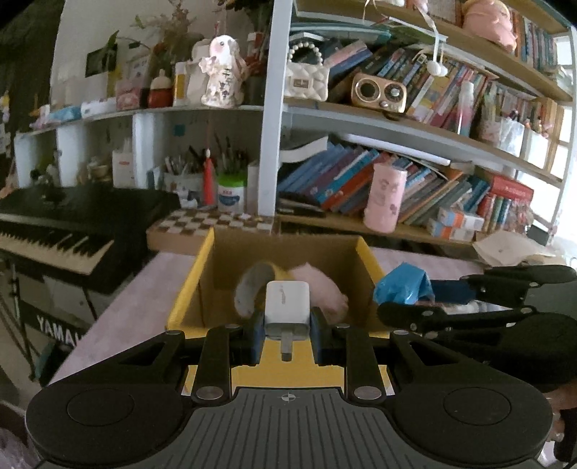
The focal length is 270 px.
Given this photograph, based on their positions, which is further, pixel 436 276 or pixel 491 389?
pixel 436 276

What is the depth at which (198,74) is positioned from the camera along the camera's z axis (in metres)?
0.46

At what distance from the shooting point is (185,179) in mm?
758

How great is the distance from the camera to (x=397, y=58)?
51.4cm

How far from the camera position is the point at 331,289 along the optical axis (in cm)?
37.9

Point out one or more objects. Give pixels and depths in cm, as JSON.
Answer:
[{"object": "pink worktop", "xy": [119, 303], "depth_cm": 37.5}, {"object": "grey tape roll", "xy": [249, 289], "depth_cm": 38.3}, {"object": "white USB charger", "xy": [287, 309], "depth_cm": 13.6}, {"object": "yellow cardboard box", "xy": [188, 289], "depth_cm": 26.0}]

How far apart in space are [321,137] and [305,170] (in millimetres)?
104

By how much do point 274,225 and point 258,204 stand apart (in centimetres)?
8.0

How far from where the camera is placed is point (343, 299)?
1.230 feet

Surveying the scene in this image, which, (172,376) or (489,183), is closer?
(172,376)

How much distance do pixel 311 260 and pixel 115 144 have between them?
96.5cm

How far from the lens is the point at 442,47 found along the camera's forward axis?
1.403ft

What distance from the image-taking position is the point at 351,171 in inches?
26.17

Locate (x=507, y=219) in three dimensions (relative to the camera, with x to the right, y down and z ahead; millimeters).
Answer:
(669, -91, 625)

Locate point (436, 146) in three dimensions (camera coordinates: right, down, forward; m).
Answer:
(0.447, -0.313, 0.692)

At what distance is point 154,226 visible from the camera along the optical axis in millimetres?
535

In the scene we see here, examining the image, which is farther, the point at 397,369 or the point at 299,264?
the point at 299,264

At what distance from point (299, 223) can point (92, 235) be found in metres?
0.54
